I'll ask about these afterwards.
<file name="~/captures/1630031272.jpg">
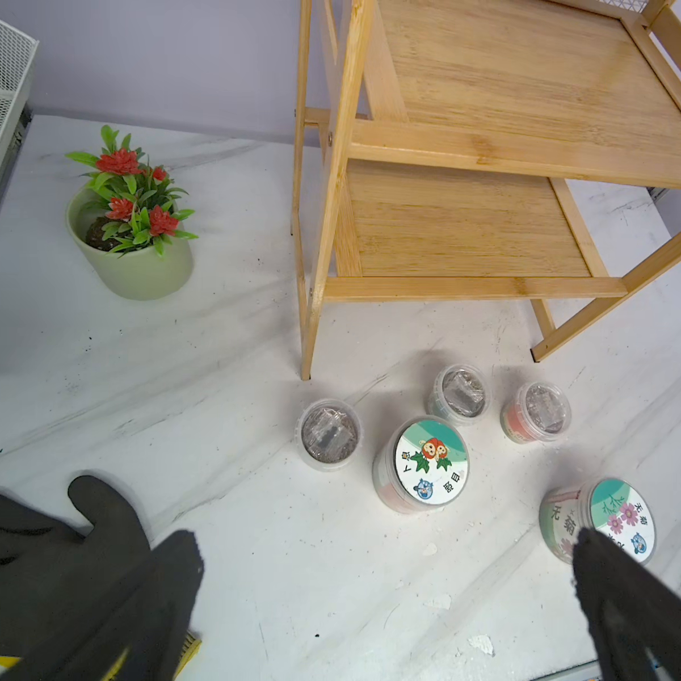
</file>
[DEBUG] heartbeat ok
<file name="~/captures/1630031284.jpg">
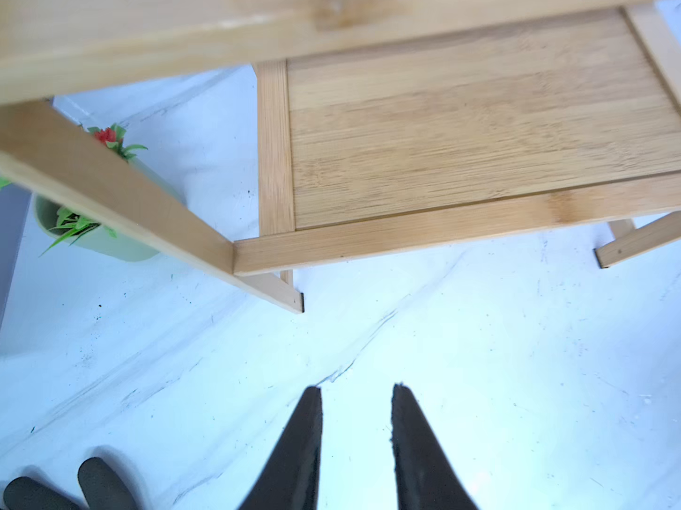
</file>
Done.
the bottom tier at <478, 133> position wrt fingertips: 3.1 inches to the right, 1.7 inches up, 6.0 inches forward
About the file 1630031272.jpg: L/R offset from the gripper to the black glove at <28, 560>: 11.9 inches to the left
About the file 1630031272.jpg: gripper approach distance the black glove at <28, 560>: 5.6 inches
